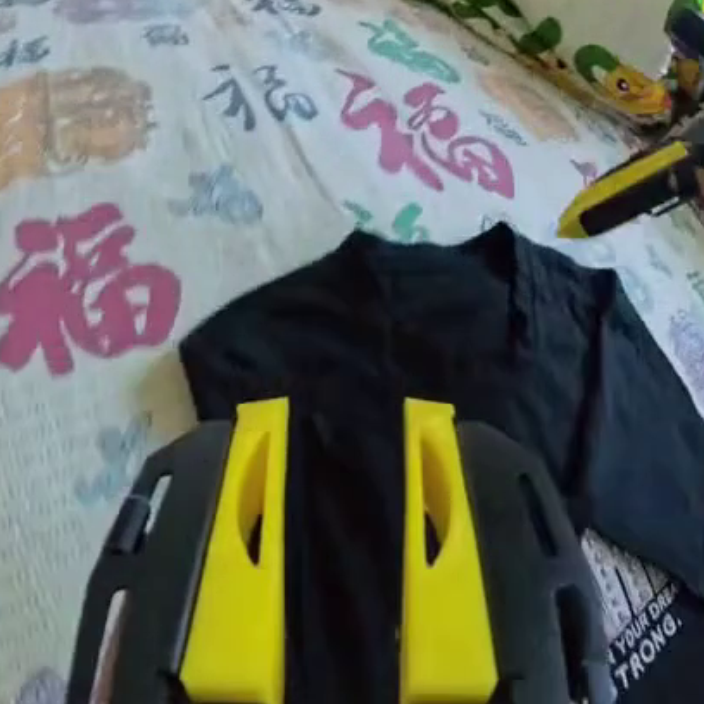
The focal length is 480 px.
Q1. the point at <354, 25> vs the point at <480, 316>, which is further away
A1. point at <354, 25>

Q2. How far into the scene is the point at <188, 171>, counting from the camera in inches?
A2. 14.4

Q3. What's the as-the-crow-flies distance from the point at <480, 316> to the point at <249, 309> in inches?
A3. 7.2

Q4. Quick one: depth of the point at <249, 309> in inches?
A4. 12.0

